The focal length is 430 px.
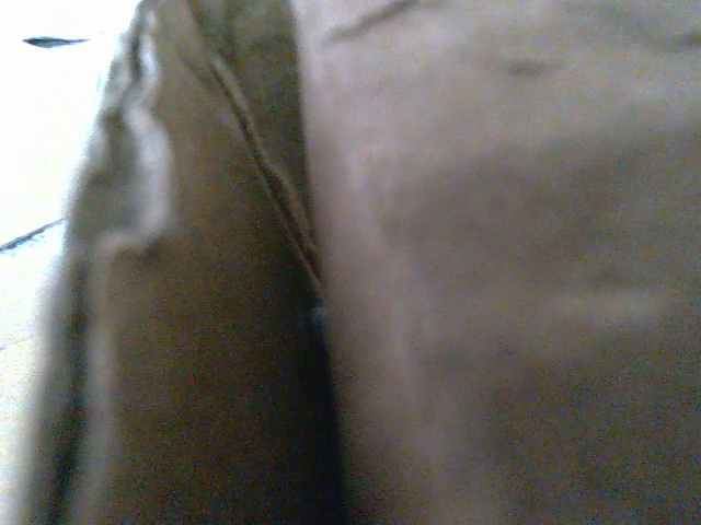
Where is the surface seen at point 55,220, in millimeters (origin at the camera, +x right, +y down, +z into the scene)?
(-150, -22, 212)

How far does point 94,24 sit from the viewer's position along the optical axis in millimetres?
285

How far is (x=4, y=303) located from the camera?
194 millimetres

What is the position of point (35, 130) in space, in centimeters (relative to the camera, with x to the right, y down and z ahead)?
(-18.3, -7.6, 24.2)

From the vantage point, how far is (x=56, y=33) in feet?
0.929

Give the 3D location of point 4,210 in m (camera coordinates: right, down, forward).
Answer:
(-0.180, -0.027, 0.217)

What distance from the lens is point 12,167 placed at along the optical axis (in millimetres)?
230

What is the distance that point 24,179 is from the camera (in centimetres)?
22.5

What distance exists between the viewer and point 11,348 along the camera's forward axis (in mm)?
184

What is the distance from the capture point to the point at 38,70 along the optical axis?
10.53 inches

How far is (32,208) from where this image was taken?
0.217 metres

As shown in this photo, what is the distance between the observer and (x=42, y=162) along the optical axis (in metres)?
0.230
